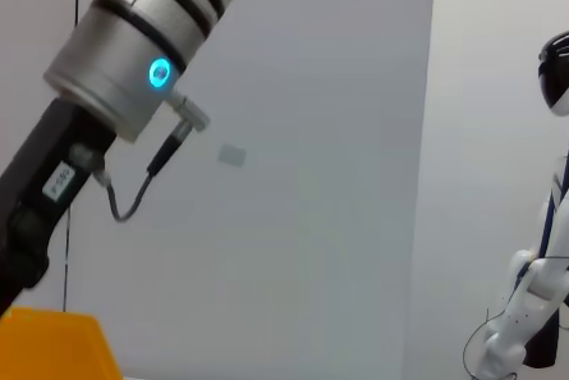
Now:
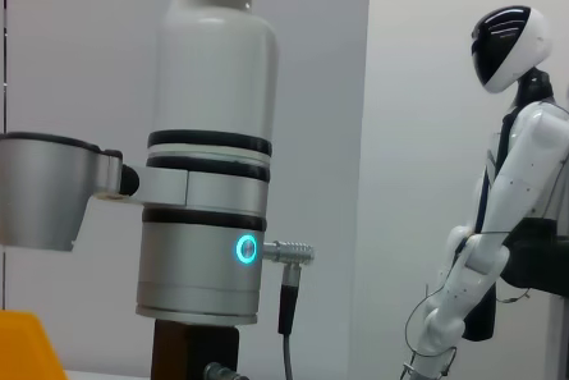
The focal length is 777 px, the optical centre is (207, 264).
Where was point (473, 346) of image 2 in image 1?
[535, 373]
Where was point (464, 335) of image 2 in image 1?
[525, 362]
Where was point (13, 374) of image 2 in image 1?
[72, 373]
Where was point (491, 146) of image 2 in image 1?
[557, 169]
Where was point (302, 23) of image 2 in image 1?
[363, 43]
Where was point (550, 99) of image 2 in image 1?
out of view
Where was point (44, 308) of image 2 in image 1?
[102, 316]
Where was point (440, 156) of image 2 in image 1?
[504, 179]
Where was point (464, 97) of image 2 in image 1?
[531, 120]
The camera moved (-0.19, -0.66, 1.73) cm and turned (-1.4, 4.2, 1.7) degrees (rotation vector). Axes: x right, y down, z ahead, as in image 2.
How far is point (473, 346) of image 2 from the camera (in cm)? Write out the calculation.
In image 1: (535, 373)
Lens distortion: small
Without the rotation = (535, 373) rotated by (1.4, -4.2, -1.7) degrees = (472, 342)
Parallax in y = 342 - 346 = -4 px, too small to triangulate
Depth ~ 252.3 cm
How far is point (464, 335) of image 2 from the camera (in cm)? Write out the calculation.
In image 1: (525, 362)
Lens distortion: small
Without the rotation = (525, 362) rotated by (1.4, -4.2, -1.7) degrees = (462, 332)
Parallax in y = 332 - 335 = -3 px, too small to triangulate
Depth ~ 204.3 cm
